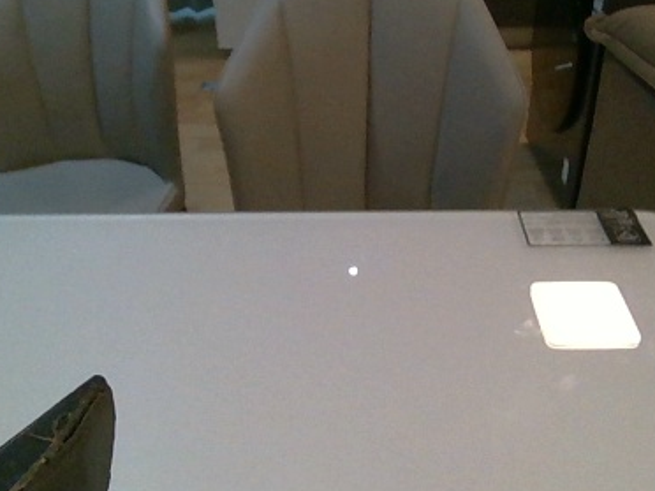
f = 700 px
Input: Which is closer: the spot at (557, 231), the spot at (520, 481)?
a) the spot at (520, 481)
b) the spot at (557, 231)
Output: a) the spot at (520, 481)
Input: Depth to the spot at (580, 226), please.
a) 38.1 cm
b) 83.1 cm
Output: b) 83.1 cm
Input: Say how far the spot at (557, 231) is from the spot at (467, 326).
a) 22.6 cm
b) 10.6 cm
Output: a) 22.6 cm
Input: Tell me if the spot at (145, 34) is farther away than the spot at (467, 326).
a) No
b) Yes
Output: b) Yes
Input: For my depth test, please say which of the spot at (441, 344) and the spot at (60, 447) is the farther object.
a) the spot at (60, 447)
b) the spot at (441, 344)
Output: b) the spot at (441, 344)
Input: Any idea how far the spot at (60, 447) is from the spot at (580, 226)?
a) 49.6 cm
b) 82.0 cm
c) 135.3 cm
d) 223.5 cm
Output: b) 82.0 cm
